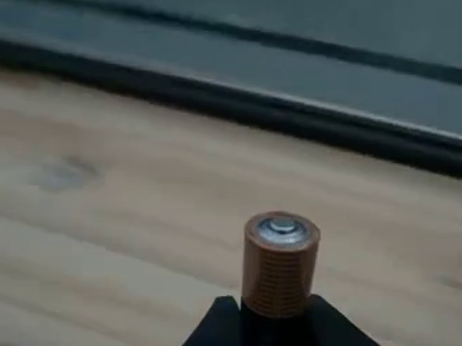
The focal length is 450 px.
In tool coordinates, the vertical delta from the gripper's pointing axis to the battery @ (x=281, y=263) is 2.2 centimetres up.
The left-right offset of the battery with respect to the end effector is 0.1 centimetres to the right.
